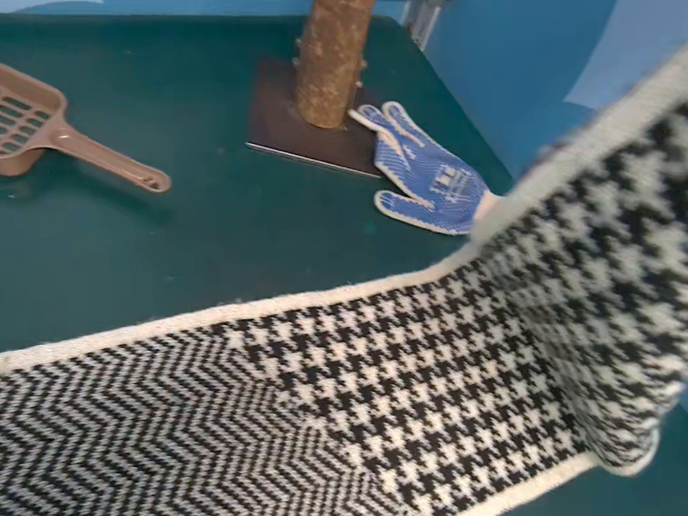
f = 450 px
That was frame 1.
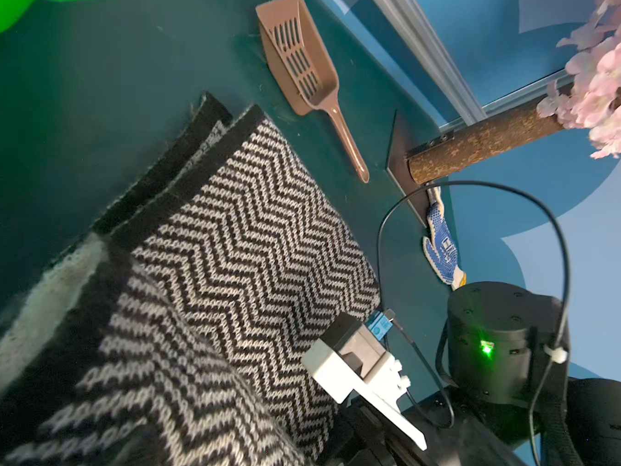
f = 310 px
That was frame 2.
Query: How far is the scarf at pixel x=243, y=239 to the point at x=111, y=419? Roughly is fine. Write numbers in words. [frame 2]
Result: Five inches.
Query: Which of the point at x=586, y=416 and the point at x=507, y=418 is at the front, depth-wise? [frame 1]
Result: The point at x=586, y=416.
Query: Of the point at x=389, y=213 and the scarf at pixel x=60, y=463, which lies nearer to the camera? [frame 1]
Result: The scarf at pixel x=60, y=463.
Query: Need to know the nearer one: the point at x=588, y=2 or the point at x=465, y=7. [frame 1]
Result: The point at x=588, y=2.
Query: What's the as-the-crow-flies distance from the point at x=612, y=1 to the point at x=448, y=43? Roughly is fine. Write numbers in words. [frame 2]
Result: Eight inches.
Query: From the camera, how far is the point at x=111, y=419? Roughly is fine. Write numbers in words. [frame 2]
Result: Five inches.
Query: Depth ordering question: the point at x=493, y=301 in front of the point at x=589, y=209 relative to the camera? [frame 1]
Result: No.
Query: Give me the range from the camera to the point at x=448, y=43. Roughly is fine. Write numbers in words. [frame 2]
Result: Nineteen inches.
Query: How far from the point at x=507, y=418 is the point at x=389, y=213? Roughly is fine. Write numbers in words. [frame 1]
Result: Nine inches.
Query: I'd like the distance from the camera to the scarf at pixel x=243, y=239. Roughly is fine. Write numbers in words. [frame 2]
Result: Nine inches.
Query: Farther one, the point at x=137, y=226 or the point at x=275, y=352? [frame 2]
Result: The point at x=275, y=352.
